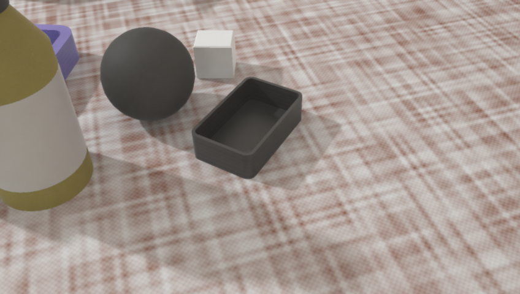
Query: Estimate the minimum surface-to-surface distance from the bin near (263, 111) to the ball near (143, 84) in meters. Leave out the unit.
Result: 0.019
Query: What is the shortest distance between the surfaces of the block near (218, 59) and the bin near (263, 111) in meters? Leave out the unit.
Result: 0.026
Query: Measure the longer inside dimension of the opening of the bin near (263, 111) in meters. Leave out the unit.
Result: 0.061
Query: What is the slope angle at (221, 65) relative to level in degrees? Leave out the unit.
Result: 90
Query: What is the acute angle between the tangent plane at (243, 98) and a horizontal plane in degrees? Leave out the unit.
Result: 90
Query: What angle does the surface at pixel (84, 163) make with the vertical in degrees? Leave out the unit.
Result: 1
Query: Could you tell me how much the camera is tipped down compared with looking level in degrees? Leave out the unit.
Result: 43
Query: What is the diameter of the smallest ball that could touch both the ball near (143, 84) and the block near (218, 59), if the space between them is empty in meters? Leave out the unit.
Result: 0.014
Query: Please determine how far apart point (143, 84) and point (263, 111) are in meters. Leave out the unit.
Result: 0.079
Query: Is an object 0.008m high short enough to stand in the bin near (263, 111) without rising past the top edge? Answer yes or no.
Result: yes
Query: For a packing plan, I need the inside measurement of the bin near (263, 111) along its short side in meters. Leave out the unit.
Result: 0.037
